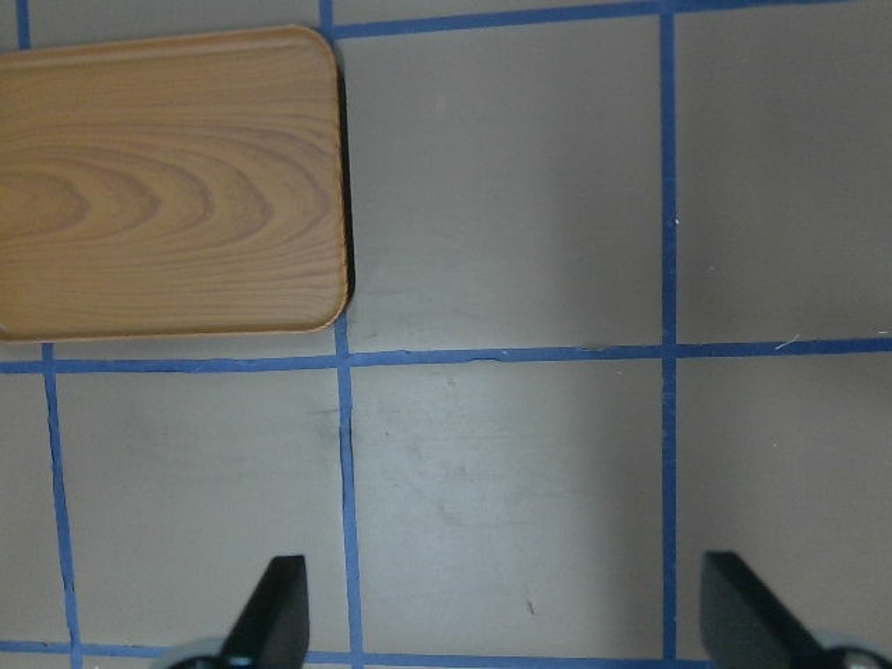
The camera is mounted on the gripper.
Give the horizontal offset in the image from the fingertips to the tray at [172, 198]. Left by 225 mm.
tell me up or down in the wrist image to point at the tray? Up.
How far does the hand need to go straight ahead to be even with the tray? About 347 mm.
